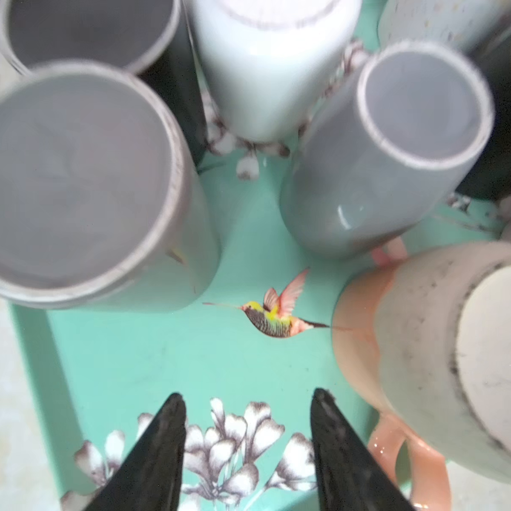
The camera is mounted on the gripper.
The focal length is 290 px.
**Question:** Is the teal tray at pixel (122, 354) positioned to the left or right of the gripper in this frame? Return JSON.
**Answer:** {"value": "left"}

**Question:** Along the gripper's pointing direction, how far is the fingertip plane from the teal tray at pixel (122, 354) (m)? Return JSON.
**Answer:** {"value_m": 0.075}

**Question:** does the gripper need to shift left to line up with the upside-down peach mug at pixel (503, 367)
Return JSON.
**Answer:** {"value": false}

